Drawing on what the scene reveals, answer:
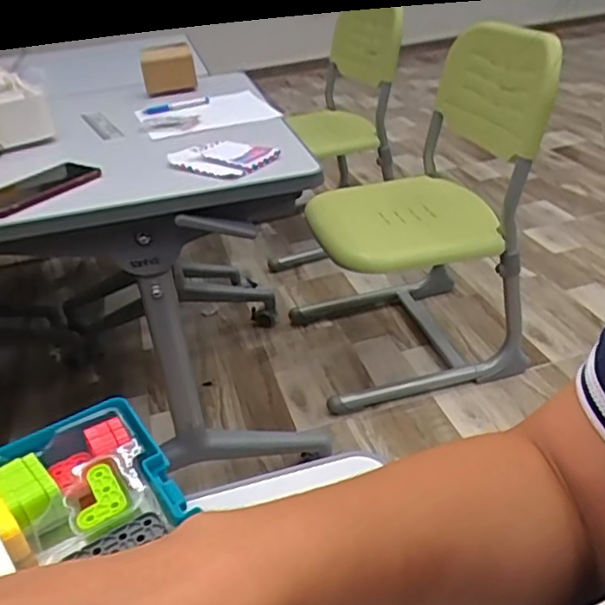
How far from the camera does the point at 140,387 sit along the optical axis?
1373 mm

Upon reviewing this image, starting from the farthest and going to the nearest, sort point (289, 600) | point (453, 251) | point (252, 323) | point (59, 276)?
point (59, 276) → point (252, 323) → point (453, 251) → point (289, 600)

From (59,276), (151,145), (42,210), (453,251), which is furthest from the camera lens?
(59,276)

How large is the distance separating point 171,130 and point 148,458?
2.065 feet

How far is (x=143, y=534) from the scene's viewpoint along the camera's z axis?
0.956 ft

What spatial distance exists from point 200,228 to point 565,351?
87.4 centimetres

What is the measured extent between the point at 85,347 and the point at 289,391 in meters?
0.547

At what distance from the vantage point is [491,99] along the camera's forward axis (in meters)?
1.078

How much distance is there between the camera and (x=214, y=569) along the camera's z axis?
0.177 metres

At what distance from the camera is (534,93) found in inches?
36.04

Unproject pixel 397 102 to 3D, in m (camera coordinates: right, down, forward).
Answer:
(0.308, -0.650, 1.999)

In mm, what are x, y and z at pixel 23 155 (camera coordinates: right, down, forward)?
(-383, -202, 844)

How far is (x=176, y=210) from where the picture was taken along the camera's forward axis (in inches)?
27.90

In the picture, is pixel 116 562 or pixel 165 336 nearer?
pixel 116 562

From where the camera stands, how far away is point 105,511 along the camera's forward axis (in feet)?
0.995

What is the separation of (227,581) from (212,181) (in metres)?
0.598

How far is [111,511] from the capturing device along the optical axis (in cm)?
30.3

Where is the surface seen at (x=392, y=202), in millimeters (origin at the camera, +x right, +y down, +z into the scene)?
(177, -195, 1202)

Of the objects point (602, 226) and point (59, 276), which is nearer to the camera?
point (602, 226)

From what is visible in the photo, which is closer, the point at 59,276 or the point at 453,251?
the point at 453,251

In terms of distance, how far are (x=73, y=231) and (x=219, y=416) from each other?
674mm

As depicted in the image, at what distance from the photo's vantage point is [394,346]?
1.406 meters

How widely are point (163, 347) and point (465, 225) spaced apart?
0.827 m
